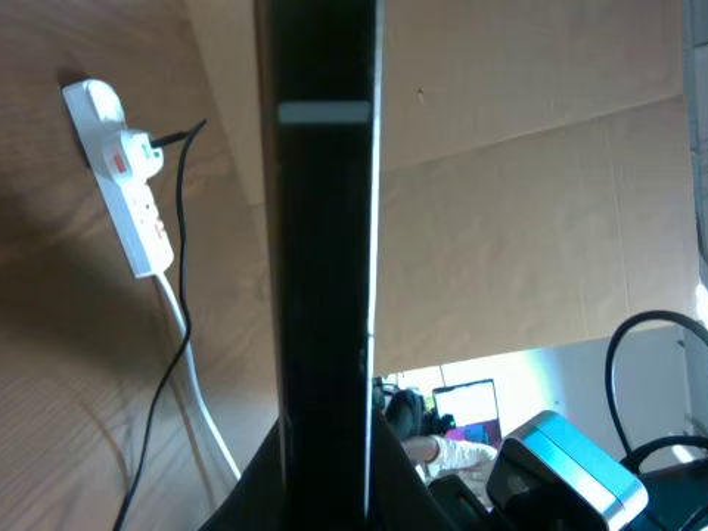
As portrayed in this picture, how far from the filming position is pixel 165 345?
545 millimetres

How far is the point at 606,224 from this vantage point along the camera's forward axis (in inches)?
34.79

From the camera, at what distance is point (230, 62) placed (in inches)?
34.22

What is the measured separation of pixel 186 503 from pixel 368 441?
54.2 cm

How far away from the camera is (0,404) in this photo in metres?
0.32

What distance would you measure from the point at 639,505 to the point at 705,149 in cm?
331.7

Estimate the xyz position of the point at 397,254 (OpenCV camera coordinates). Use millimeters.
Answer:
(82, -22, 934)

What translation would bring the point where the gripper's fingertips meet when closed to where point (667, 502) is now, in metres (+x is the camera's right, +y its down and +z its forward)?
(0.143, 0.071, 0.121)

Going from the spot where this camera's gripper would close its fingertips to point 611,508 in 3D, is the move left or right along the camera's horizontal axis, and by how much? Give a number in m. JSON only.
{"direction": "right", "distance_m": 0.087}

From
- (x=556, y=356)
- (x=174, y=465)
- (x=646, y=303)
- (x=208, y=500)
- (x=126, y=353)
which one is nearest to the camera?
(x=126, y=353)

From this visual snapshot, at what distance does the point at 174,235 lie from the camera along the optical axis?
0.62m

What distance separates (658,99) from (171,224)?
804 millimetres

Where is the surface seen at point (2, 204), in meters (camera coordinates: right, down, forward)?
(-0.273, -0.048, 0.357)

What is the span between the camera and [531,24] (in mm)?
807

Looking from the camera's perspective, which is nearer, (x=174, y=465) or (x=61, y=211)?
(x=61, y=211)

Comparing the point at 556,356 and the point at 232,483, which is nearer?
the point at 232,483

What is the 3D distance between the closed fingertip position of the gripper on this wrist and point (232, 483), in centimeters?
61.4

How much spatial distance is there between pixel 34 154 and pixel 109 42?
0.775 ft

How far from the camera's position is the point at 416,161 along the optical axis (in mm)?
883

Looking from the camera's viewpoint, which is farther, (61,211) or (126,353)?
(126,353)

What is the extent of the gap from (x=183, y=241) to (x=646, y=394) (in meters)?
3.98

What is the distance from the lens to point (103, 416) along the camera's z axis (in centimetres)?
41.9

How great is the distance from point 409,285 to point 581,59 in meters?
0.49

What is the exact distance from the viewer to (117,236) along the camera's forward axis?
0.50m

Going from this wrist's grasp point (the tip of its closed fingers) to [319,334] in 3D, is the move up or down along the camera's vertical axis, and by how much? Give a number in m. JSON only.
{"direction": "up", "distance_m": 0.026}

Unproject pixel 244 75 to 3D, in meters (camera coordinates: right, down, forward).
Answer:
(-0.204, -0.350, 0.875)

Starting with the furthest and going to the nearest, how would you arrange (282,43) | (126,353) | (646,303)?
(646,303), (126,353), (282,43)
